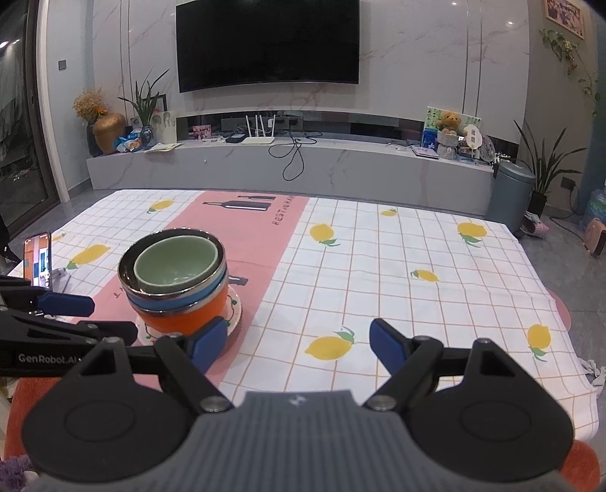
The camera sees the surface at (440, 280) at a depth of 442 mm.
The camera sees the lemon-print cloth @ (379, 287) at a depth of 432 mm.
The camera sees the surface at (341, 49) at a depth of 1330 mm.
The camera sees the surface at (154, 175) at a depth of 1887 mm.
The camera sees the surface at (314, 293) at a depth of 424 mm.
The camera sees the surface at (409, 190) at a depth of 1601 mm.
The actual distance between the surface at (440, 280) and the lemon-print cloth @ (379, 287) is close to 116 mm.
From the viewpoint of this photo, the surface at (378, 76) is 1468 mm away.
